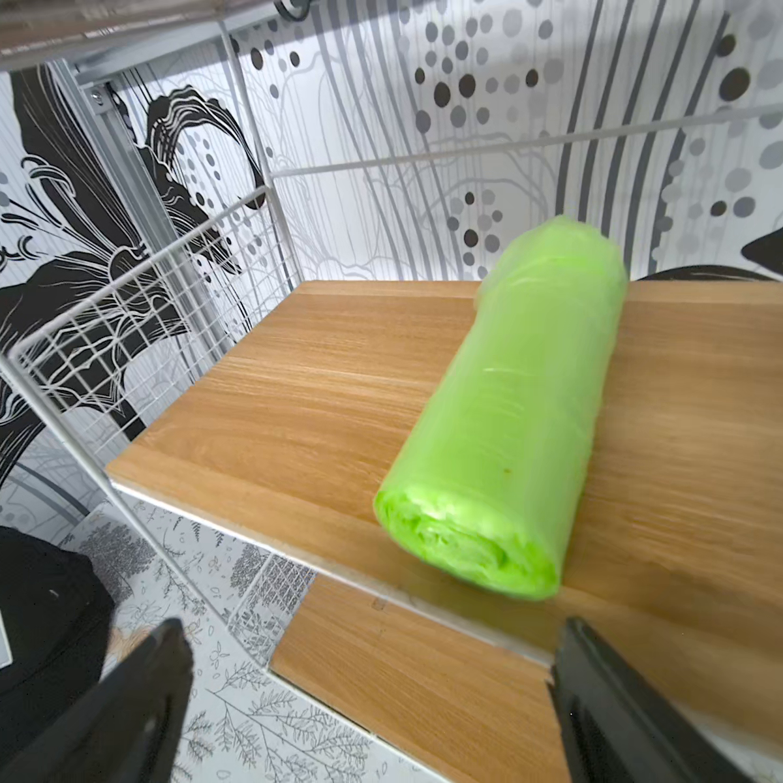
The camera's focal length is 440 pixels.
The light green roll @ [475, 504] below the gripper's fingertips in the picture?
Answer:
No.
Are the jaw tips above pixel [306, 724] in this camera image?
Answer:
Yes.
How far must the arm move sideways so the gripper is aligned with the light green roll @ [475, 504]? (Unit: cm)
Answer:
Probably 2.5 centimeters right.
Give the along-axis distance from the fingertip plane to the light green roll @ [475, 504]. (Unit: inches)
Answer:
About 0.9 inches, forward only.
